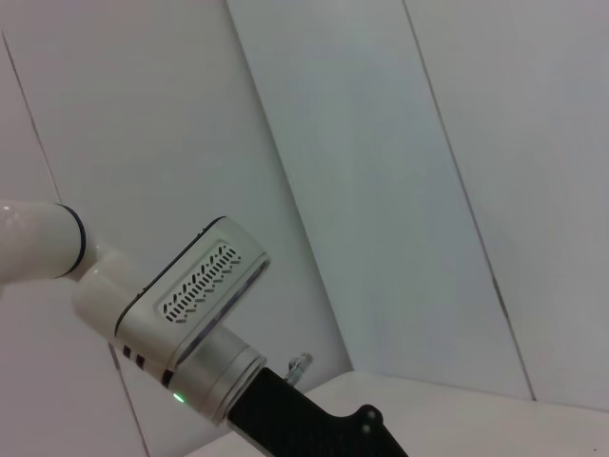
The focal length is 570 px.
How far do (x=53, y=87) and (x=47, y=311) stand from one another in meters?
0.34

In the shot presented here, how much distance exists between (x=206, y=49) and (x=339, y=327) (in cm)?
54.2

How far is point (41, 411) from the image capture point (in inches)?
32.33

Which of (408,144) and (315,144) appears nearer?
(408,144)

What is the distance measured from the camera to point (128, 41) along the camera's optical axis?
0.94 meters

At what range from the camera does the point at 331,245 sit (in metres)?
0.95

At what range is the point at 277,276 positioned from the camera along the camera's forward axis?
39.88 inches

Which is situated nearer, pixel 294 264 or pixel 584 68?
pixel 584 68

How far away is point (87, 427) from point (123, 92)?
1.687 feet

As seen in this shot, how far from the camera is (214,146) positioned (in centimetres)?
98.2

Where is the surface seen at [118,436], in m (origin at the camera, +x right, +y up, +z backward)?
(-0.286, -0.307, -0.865)

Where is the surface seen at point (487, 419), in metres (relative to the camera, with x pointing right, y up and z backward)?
(0.207, -0.223, -0.683)

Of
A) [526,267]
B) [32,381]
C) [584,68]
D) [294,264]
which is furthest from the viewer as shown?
[294,264]

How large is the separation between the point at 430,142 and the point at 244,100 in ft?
1.43

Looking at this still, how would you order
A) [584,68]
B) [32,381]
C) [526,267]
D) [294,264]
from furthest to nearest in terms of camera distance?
[294,264]
[32,381]
[526,267]
[584,68]

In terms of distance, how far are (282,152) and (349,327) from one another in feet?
1.05

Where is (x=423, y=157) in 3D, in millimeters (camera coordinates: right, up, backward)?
(136, 87, -694)

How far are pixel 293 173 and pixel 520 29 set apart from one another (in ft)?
1.65

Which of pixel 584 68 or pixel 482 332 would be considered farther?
pixel 482 332

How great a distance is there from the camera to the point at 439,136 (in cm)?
66.1

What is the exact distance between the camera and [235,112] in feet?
3.28

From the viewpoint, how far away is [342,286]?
37.80 inches

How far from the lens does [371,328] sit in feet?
3.04
